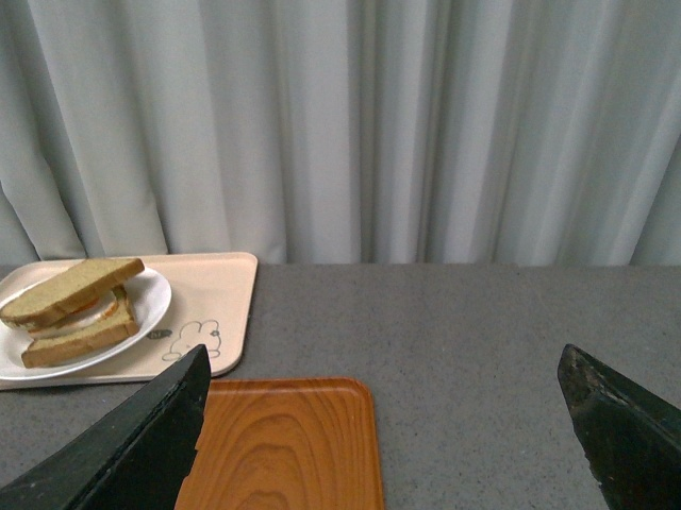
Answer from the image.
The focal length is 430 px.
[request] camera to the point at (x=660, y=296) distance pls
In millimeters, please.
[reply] 602 millimetres.
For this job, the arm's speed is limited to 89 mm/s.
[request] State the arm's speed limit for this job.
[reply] 89 mm/s
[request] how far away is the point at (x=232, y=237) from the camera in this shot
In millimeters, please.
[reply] 679 millimetres.
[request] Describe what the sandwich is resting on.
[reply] The sandwich is on a white plate.
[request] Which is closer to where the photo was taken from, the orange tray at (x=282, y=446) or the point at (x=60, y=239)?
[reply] The orange tray at (x=282, y=446).
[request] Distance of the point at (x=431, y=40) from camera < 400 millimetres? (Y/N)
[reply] N.
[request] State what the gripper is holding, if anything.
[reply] The gripper isn't holding anything.
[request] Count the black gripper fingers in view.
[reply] There are two black gripper fingers in view.
